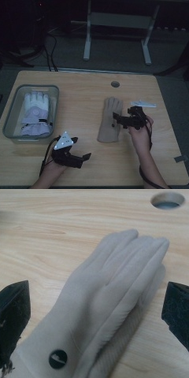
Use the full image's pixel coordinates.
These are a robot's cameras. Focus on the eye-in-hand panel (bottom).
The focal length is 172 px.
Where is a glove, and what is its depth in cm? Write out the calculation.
Pixel: (102, 295)
Opposite edges: (61, 290), (129, 340)
Size in the image = √((129 - 61)² + (340 - 290)²) = 84 px
True size ≈ 8.2 cm
Depth = focal length · true size / size in the image = 172 · 8.2 / 84 = 16.8 cm
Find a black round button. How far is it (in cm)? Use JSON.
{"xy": [57, 358], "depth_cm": 13.7}
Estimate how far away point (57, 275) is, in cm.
23.4
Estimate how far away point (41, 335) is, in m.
0.138
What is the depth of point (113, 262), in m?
0.185
